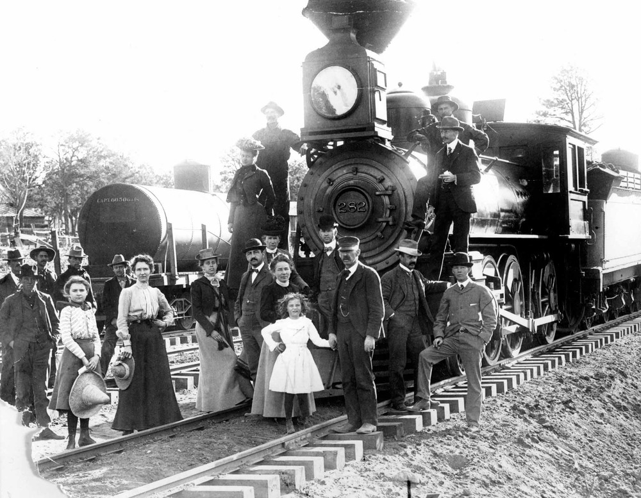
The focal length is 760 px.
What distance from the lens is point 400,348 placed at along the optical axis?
24.8 ft

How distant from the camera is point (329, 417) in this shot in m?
7.66

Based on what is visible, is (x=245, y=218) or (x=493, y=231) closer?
(x=245, y=218)

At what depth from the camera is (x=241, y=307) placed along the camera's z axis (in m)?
7.93

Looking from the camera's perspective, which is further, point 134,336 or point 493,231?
point 493,231

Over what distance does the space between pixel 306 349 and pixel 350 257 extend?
3.30 ft

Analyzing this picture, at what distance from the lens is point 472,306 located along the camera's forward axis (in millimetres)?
7320

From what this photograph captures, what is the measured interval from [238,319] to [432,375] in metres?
2.92

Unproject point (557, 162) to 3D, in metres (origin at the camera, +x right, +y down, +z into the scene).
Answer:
(3.86, -1.41, 12.37)

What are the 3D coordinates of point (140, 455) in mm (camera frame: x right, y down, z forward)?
(-1444, 1652, 6070)

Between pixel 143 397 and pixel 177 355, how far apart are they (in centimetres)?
534

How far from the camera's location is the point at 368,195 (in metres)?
8.67

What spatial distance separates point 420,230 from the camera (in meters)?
8.34

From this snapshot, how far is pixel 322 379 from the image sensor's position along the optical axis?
25.9 ft

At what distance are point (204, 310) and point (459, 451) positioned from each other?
9.48 ft

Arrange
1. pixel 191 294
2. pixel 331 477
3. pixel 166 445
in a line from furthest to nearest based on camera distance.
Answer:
1. pixel 191 294
2. pixel 166 445
3. pixel 331 477

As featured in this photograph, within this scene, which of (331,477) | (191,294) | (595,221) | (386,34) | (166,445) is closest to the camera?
(331,477)

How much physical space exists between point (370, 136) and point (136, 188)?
9.05 meters

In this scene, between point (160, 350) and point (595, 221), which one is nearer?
point (160, 350)

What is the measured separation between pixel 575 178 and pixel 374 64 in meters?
5.54

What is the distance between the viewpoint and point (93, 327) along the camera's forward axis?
6.58 m

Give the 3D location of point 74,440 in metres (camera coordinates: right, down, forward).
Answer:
(-2.11, 1.64, 6.49)

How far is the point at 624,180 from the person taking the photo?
601 inches
